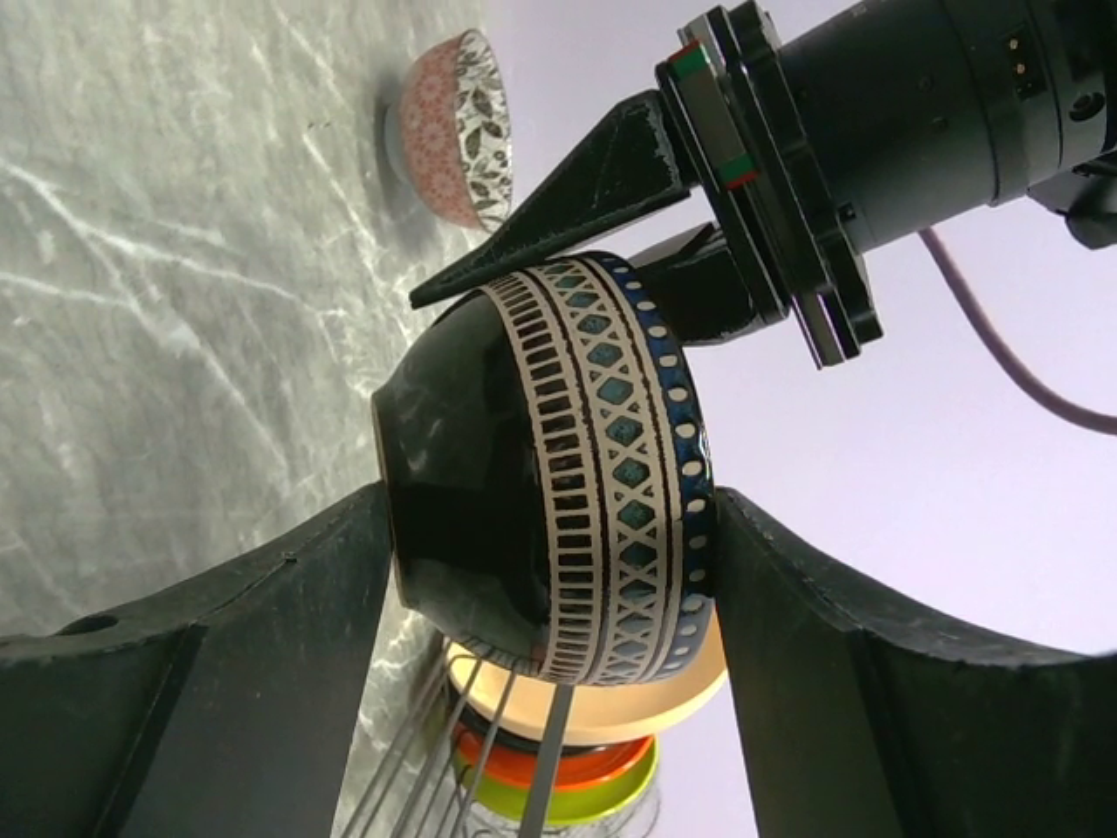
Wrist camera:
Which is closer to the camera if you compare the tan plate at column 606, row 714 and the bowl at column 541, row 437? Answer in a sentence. From the camera's viewpoint, the closer of the tan plate at column 606, row 714 and the bowl at column 541, row 437 is the bowl.
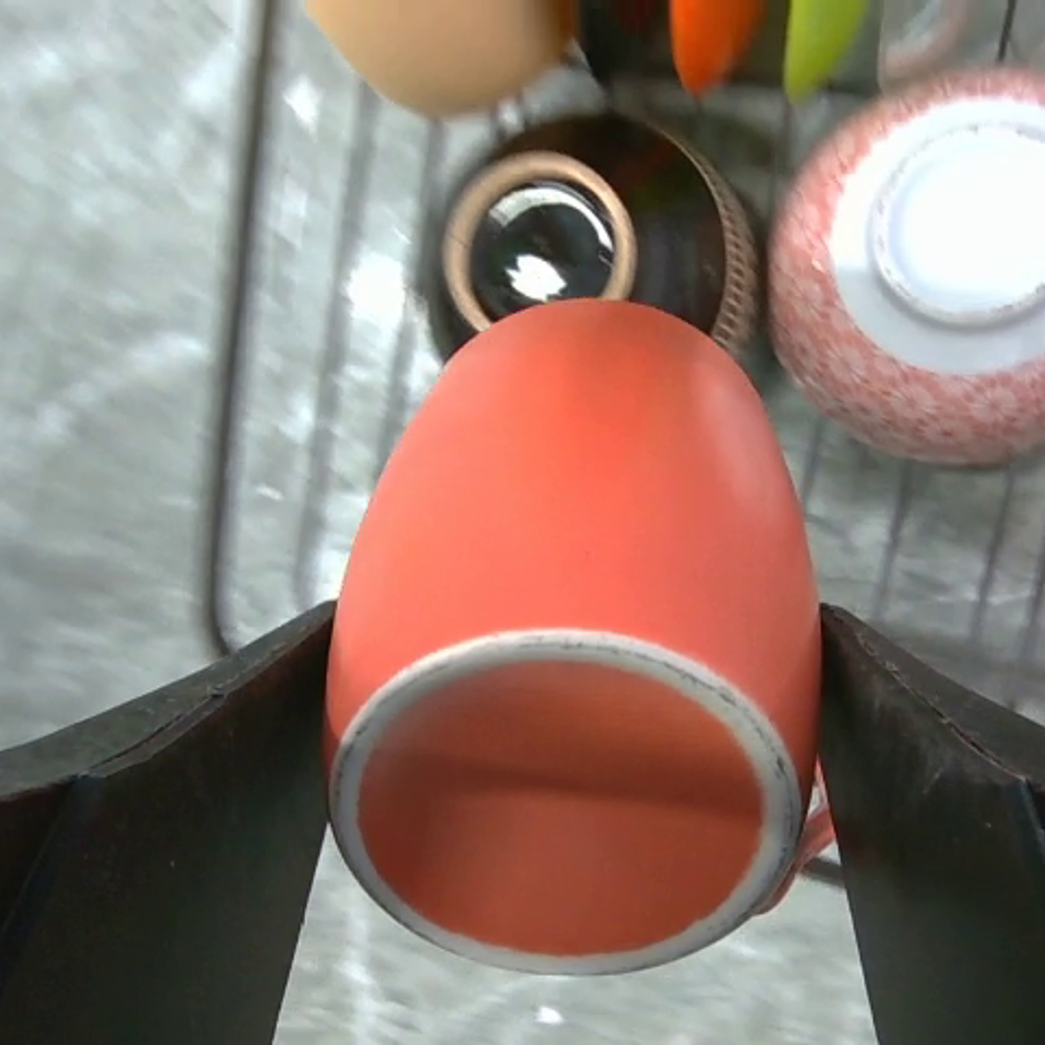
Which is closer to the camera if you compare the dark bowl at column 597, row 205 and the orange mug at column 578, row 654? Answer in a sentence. From the camera's viewpoint, the closer of the dark bowl at column 597, row 205 and the orange mug at column 578, row 654 is the orange mug.
